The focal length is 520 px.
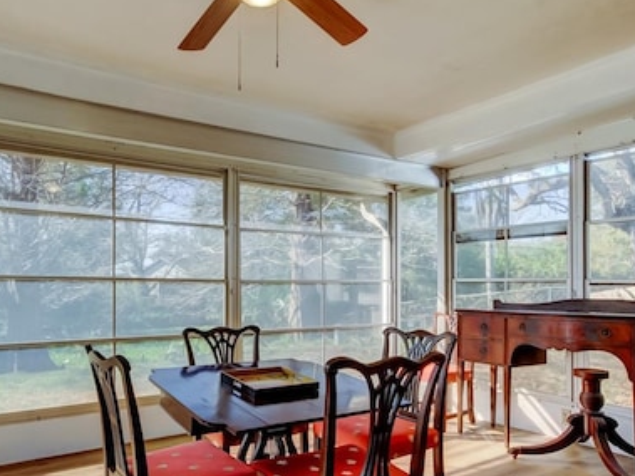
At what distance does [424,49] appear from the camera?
10.6ft

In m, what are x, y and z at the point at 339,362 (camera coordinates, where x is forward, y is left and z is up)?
(1.62, -0.06, -0.39)

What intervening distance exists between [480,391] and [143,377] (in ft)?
9.68

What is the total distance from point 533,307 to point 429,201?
1660 mm

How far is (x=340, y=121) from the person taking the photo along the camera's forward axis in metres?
4.57

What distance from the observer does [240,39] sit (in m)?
3.02

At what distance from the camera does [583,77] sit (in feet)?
11.6

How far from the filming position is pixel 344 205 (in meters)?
5.06

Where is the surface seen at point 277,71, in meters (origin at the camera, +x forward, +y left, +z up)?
(3.50, 0.28, 1.10)

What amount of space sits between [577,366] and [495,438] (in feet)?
2.71

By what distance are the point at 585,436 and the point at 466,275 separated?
5.77 ft

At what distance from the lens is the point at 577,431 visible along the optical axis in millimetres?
3478

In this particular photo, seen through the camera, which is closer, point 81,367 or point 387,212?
point 81,367

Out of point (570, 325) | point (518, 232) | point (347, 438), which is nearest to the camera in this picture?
point (347, 438)

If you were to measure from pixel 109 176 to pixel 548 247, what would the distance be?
11.4 feet

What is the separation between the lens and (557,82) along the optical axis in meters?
3.68

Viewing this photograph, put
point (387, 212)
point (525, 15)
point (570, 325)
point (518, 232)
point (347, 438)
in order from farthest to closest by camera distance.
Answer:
point (387, 212), point (518, 232), point (570, 325), point (525, 15), point (347, 438)

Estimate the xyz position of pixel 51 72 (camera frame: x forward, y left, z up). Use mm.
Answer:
(3214, 1691, 1041)

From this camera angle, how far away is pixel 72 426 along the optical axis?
3439 mm

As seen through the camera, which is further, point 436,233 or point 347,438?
point 436,233

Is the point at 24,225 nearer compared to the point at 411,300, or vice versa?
the point at 24,225

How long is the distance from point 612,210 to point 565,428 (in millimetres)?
1622

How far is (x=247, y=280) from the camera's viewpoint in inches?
172
